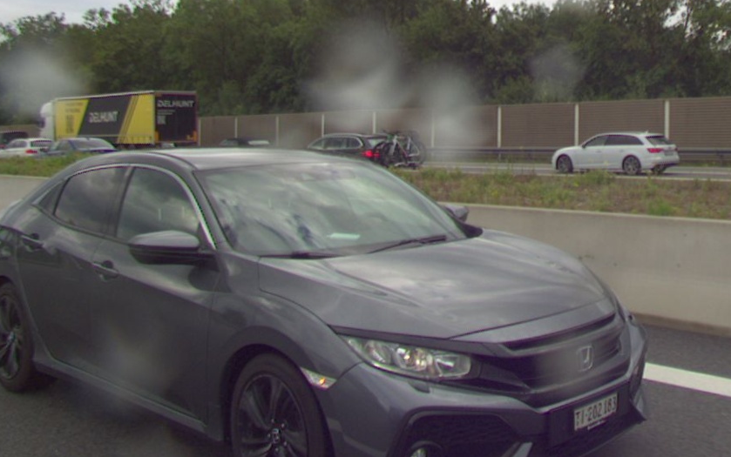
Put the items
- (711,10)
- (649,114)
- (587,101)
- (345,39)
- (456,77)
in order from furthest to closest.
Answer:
(345,39)
(456,77)
(711,10)
(587,101)
(649,114)

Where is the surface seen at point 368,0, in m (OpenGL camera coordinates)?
(0.14, 13.88, -54.03)

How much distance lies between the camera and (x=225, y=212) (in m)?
6.85

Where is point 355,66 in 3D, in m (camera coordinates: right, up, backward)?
(-0.62, 10.82, -59.79)

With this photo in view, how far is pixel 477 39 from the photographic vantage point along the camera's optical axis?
50.6 m

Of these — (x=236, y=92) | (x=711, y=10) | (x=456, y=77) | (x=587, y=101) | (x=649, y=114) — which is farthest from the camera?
(x=236, y=92)

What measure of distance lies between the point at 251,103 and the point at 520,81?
83.8 ft

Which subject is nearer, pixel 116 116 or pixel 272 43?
pixel 116 116

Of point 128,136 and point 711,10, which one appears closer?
point 711,10

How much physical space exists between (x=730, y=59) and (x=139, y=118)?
34013 mm

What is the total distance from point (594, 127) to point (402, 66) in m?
21.6

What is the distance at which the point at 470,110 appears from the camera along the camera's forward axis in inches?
1945

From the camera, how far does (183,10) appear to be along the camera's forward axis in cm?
6844

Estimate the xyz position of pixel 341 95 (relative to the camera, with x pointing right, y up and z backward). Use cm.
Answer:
(-166, 936, -6350)

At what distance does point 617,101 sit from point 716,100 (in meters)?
5.47

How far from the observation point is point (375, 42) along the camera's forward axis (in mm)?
56569

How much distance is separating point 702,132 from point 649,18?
767 cm

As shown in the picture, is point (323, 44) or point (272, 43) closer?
point (323, 44)

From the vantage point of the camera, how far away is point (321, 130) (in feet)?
183

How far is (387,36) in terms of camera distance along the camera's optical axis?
58457 mm

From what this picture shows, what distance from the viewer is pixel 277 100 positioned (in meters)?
62.6

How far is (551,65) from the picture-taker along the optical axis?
5371 cm

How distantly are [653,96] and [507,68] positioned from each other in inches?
409
